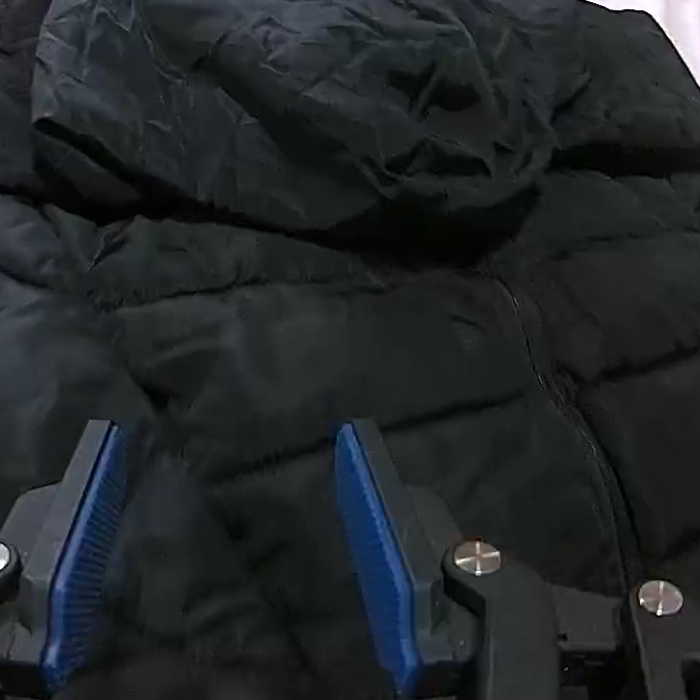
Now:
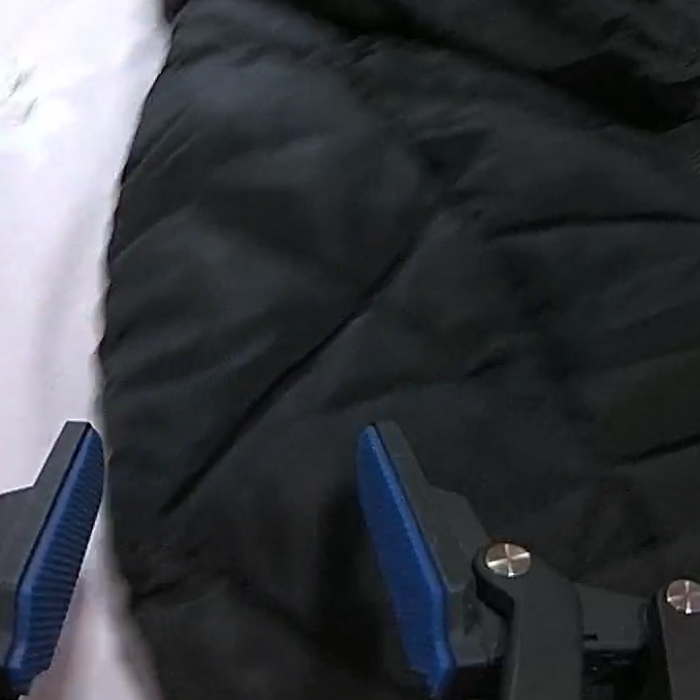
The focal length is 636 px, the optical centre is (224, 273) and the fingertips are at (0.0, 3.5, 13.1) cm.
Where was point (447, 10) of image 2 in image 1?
[209, 174]
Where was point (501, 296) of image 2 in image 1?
[220, 550]
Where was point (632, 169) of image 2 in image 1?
[416, 355]
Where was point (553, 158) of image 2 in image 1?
[301, 372]
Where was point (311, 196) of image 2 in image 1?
[18, 473]
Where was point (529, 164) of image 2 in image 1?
[263, 390]
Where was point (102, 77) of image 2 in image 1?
out of view
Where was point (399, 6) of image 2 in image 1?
[153, 181]
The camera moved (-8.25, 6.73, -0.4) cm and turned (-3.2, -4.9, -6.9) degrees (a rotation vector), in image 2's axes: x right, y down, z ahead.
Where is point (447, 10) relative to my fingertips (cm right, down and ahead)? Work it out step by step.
In image 1: (209, 174)
Lens distortion: too large to triangulate
Depth by eye ≈ 26.5 cm
Right of the camera ≈ 10.4 cm
Down from the camera ≈ -12.2 cm
Offset = (right, down, depth) − fingertips = (10.4, -12.2, 26.5) − (0.0, 3.5, 13.1) = (10.4, -15.7, 13.4) cm
Between the fingers? no
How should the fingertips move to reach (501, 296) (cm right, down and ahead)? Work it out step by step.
In image 1: (220, 550)
Lens distortion: too large to triangulate
Depth by eye ≈ 17.3 cm
Right of the camera ≈ 8.0 cm
Down from the camera ≈ 0.7 cm
Offset = (right, down, depth) − fingertips = (8.0, 0.7, 17.3) − (0.0, 3.5, 13.1) = (8.0, -2.8, 4.2) cm
Between the fingers? no
